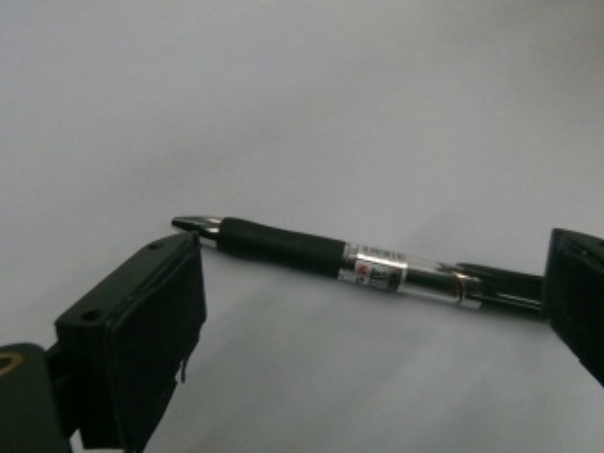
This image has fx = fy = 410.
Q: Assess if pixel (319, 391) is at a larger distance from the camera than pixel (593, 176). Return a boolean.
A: false
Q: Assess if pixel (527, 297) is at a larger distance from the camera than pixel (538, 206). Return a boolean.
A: false
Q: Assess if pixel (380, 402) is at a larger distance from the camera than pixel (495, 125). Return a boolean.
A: false
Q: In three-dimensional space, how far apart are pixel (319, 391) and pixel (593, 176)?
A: That's roughly 130 mm.
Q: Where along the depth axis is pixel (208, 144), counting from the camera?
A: Roughly 151 mm.
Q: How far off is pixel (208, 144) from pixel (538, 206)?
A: It's about 122 mm.
